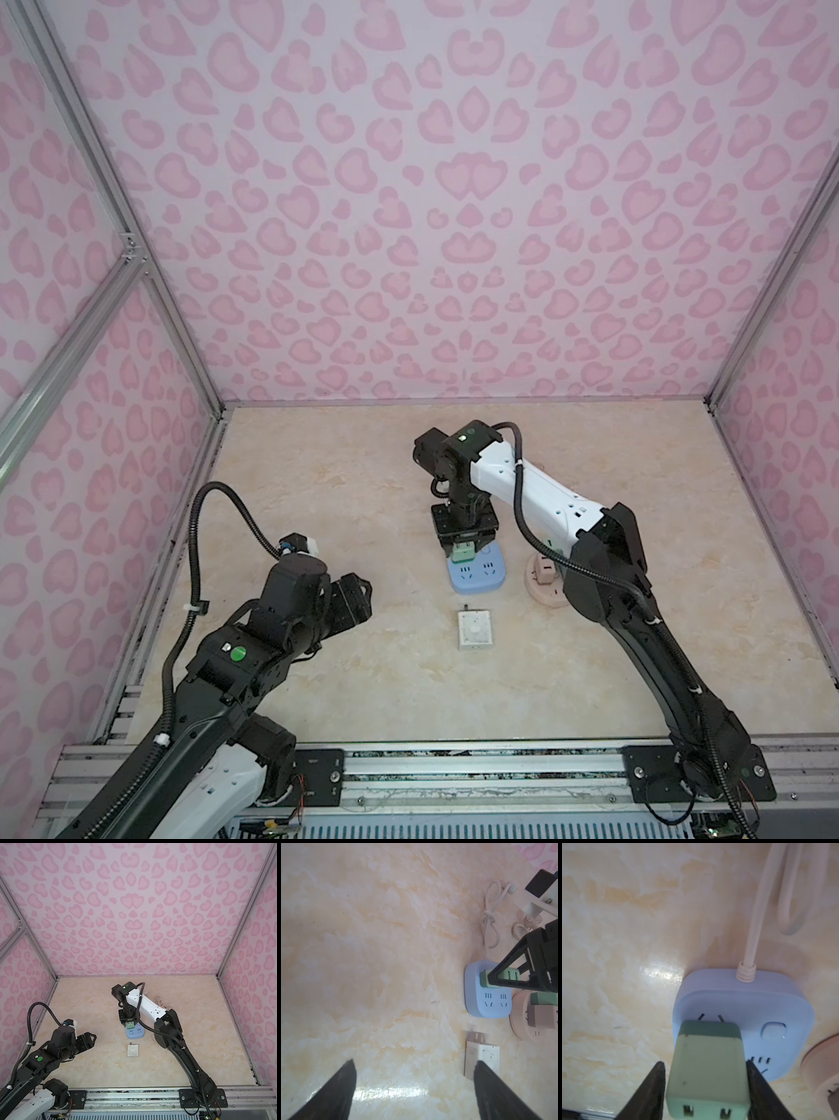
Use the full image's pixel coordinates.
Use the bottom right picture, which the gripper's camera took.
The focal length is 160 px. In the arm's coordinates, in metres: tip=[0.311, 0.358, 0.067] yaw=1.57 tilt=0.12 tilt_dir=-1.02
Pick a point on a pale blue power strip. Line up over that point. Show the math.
Pale blue power strip: pixel (746, 1006)
Going straight down, the gripper lands at: (701, 1071)
Offset right in the image ≈ 0.027 m
Offset up in the image ≈ 0.029 m
Image right, in the arm's axes = (cos(yaw), sin(yaw)) = (cos(1.57), sin(1.57)) = (0.001, 1.000)
Image up, in the arm's axes = (-sin(yaw), cos(yaw)) = (-1.000, 0.001)
Move = offset right × image right + offset up × image up = 0.027 × (0.001, 1.000) + 0.029 × (-1.000, 0.001) = (-0.029, 0.027) m
New position = tip + move = (0.311, 0.358) + (-0.029, 0.027) = (0.282, 0.385) m
Distance to move = √((-0.029)² + 0.027²) = 0.040 m
Lined up already (within 0.02 m)? 0.040 ≥ 0.02, so no
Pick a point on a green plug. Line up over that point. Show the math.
Green plug: pixel (708, 1063)
Going straight down, the gripper lands at: (701, 1071)
Offset right in the image ≈ 0.005 m
Offset up in the image ≈ 0.015 m
Image right, in the arm's axes = (cos(yaw), sin(yaw)) = (cos(1.57), sin(1.57)) = (0.001, 1.000)
Image up, in the arm's axes = (-sin(yaw), cos(yaw)) = (-1.000, 0.001)
Move = offset right × image right + offset up × image up = 0.005 × (0.001, 1.000) + 0.015 × (-1.000, 0.001) = (-0.015, 0.005) m
New position = tip + move = (0.311, 0.358) + (-0.015, 0.005) = (0.296, 0.363) m
Distance to move = √((-0.015)² + 0.005²) = 0.016 m
Lined up already (within 0.02 m)? 0.016 < 0.02, so yes
